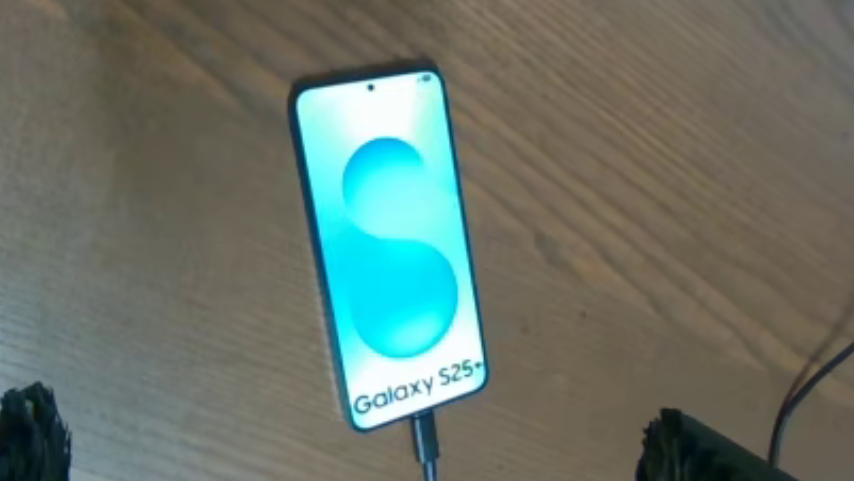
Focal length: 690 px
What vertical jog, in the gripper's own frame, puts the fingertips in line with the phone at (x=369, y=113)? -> down by 24 millimeters
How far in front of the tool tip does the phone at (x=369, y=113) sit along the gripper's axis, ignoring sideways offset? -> about 221 millimeters
